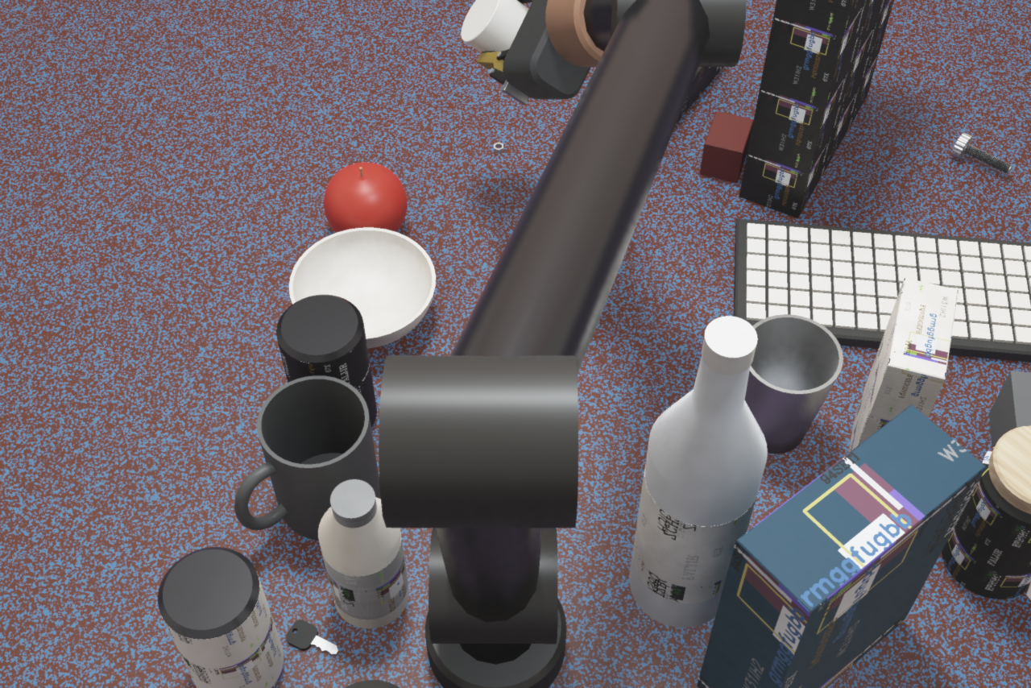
Input: From where this photo was taken, how far away is the block @ (726, 147) (inches)? Roughly is fine. Answer in a sentence.
Output: Along the camera's viewing axis, the block @ (726, 147) is 48 in out.
Input: So how far away from us is the cup @ (793, 367) in this picture (inches)? Roughly is fine. Answer in a sentence.
Output: The cup @ (793, 367) sits 41 in from the camera.
Input: The cylinder @ (493, 24) to pixel (947, 344), how far (inches)? Roughly is fine. Answer in a sentence.
Output: The estimated distance from pixel (947, 344) to the cylinder @ (493, 24) is 17 in.
Input: How far is it from the key @ (308, 638) over to the block @ (726, 147) (inches)? Roughly is fine. Answer in a sentence.
Output: Going straight from the key @ (308, 638) to the block @ (726, 147) covers 23 in.
Input: camera to pixel (75, 661) distance pls
Answer in inches. Roughly is fine. Answer in a sentence.
Output: The z-distance from the camera to pixel (75, 661) is 37 in.
Input: Is pixel (821, 670) further back in the scene than the cylinder @ (493, 24)? Reply YES or NO.
Output: NO
Input: Find the distance between pixel (508, 35) and pixel (325, 410). Answer in inches. Roughly is fine. Answer in a sentence.
Output: Taking depth into account, pixel (508, 35) and pixel (325, 410) are 14 in apart.
